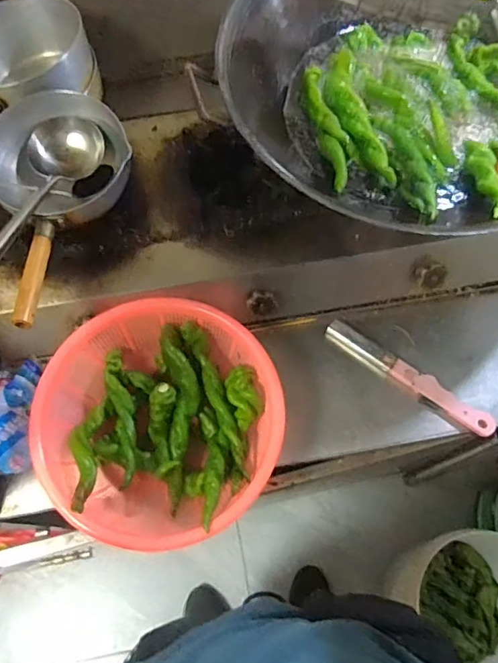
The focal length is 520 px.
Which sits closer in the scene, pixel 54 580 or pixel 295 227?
pixel 295 227

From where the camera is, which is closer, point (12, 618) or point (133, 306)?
point (133, 306)

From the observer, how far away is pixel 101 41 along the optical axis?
99.4cm

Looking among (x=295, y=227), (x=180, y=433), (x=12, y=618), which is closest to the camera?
(x=180, y=433)

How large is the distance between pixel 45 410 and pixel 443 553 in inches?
42.02

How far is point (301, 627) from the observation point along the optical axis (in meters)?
0.471

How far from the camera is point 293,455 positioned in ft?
2.540

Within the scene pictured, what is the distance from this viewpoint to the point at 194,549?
4.659 ft

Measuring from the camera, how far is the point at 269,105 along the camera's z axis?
2.435 ft

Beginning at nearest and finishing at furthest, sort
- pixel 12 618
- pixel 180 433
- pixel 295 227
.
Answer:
1. pixel 180 433
2. pixel 295 227
3. pixel 12 618

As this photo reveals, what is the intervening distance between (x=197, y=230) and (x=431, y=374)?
414 millimetres

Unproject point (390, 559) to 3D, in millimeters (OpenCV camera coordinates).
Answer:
(399, 641, 1473)

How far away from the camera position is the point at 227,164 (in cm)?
80.1

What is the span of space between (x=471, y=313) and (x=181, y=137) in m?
0.543

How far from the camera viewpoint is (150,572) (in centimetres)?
142.6

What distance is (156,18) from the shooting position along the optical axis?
980 millimetres

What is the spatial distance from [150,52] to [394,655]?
1.051m

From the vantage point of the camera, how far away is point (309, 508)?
143.7 centimetres

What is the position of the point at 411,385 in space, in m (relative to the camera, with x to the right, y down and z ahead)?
(0.243, 0.081, 0.788)

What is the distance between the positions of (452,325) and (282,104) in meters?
0.431

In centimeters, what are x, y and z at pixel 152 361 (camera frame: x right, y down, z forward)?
(-15.0, 4.6, 80.5)

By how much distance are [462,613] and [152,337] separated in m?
1.021

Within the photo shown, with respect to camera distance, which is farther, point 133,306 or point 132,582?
point 132,582
